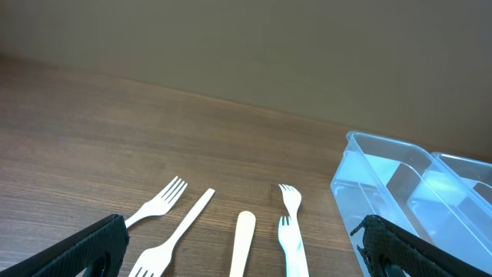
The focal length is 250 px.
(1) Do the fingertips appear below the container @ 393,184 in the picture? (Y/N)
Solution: Y.
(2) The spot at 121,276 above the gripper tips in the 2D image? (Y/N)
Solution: N.
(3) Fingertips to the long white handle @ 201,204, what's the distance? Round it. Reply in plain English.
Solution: The long white handle @ 201,204 lies roughly 24cm from the fingertips.
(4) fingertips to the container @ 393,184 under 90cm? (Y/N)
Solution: Y.
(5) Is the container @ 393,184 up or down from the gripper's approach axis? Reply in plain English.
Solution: In the gripper's frame, the vertical direction toward the container @ 393,184 is down.
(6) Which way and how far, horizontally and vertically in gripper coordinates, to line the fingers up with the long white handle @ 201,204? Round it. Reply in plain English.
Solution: The sideways and vertical offset from the gripper's axis to the long white handle @ 201,204 is 6cm left and 14cm down.
